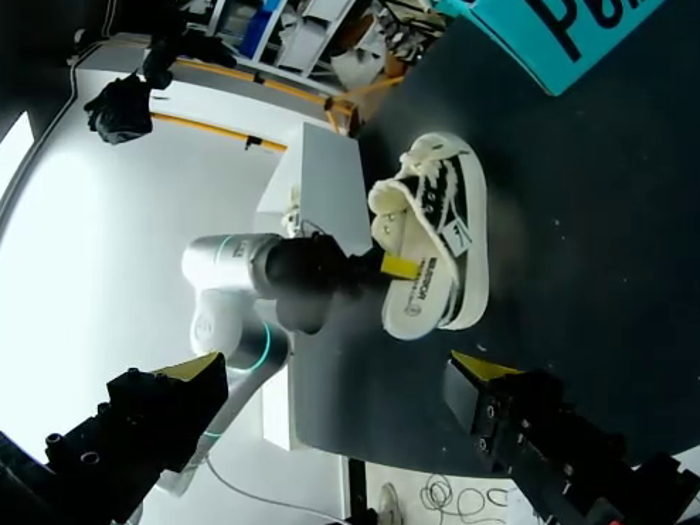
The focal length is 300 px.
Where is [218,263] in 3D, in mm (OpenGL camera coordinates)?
(-192, -3, -410)

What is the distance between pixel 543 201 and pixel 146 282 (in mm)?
1752

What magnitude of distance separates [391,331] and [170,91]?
2.383 m

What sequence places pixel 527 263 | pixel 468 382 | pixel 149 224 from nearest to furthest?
1. pixel 468 382
2. pixel 527 263
3. pixel 149 224

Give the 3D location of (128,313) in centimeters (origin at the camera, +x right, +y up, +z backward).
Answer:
(-118.8, -28.6, -127.2)

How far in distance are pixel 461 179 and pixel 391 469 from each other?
166.1cm

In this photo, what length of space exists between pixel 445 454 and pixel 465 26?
25.64 inches

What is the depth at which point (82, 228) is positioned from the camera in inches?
48.89

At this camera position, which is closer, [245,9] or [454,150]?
[454,150]

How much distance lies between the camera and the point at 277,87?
183.2cm

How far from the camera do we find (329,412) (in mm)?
562

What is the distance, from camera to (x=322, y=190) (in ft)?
1.727

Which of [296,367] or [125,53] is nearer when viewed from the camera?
[296,367]

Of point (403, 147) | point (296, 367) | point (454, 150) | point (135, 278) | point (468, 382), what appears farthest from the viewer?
point (135, 278)

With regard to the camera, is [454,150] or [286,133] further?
[286,133]

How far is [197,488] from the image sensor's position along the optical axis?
108.7cm

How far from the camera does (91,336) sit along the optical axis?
1109 mm

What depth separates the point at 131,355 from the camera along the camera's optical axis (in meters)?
1.207

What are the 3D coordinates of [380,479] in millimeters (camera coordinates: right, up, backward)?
(196, -1296, -1439)

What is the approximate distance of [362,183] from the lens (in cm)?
60.2

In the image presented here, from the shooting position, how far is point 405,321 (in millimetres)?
295

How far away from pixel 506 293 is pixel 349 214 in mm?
327

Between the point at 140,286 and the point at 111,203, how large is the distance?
594 millimetres
